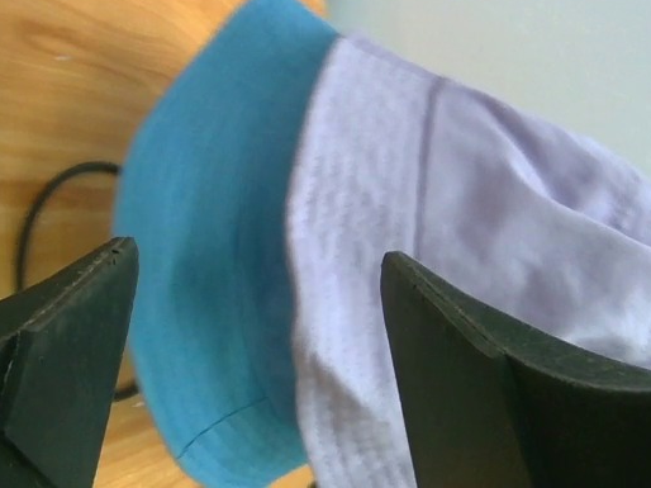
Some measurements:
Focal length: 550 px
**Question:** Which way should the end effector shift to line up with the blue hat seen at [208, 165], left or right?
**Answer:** left

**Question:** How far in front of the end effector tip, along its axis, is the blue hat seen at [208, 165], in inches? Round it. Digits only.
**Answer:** 3

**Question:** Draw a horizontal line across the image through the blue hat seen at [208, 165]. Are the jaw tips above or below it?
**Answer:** below

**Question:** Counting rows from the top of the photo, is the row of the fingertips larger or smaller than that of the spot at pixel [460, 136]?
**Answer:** larger

